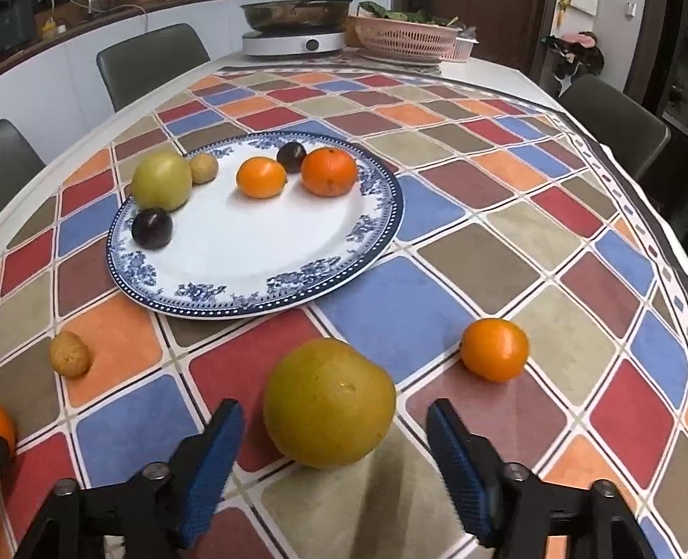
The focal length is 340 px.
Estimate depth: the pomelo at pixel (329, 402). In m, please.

It's roughly 0.104 metres from the lens.

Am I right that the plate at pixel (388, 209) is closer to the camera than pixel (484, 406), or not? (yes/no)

No

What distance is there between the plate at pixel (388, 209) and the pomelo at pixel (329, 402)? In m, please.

It comes to 0.151 metres.

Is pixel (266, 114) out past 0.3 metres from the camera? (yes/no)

Yes

